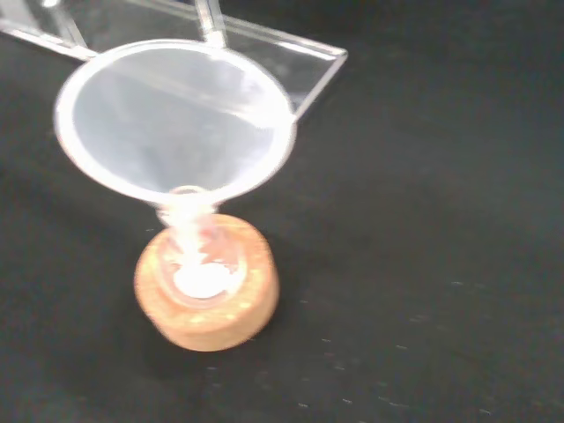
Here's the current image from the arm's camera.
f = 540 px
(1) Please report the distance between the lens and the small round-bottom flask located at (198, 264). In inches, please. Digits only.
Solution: 11
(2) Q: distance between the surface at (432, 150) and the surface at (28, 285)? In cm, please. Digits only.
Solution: 28
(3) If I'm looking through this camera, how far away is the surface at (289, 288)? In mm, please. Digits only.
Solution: 327
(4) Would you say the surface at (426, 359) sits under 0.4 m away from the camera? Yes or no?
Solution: Yes
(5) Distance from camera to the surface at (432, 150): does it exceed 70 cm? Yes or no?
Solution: No
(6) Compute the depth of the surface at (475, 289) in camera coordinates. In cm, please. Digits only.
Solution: 31
